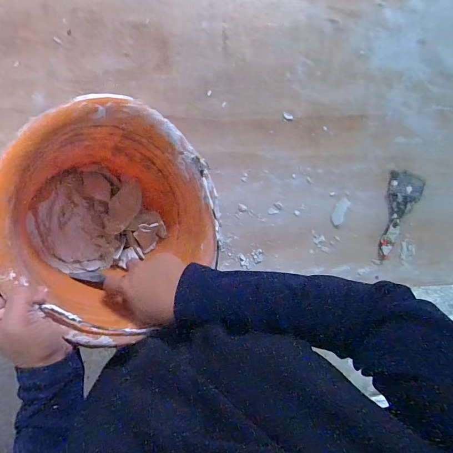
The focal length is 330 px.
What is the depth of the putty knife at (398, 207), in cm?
60.6
